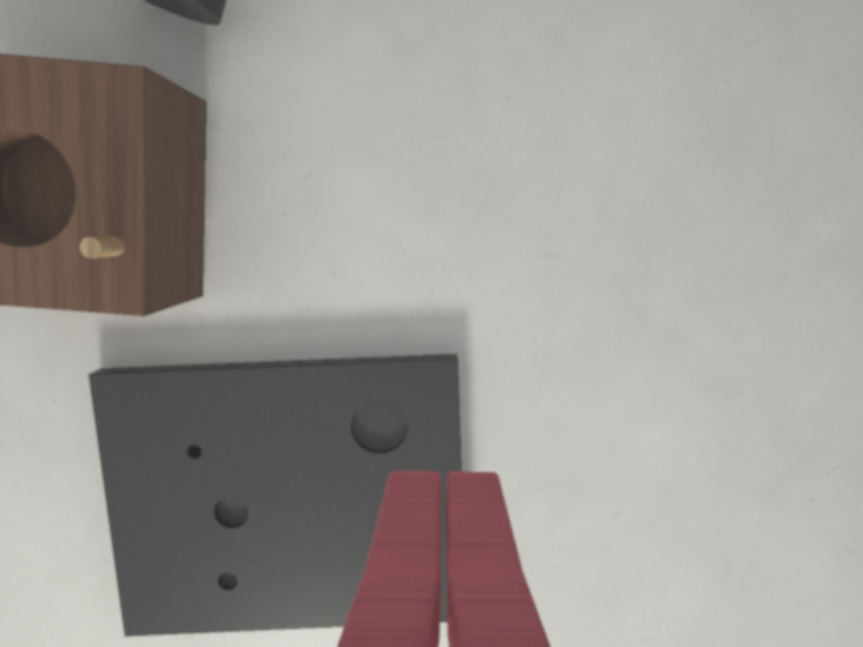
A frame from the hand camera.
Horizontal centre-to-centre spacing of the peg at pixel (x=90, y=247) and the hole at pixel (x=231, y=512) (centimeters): 12 cm
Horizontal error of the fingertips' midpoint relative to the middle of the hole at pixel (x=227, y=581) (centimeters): 15 cm
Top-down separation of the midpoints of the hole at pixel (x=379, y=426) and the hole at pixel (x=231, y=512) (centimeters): 8 cm
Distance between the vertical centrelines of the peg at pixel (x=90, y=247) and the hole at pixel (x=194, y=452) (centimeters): 9 cm
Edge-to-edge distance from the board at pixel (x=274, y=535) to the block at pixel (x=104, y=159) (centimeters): 3 cm
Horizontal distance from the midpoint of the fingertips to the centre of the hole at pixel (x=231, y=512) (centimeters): 12 cm
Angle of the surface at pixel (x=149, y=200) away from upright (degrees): 2°
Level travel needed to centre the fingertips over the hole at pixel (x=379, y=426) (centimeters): 4 cm
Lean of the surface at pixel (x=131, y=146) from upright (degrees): 90°
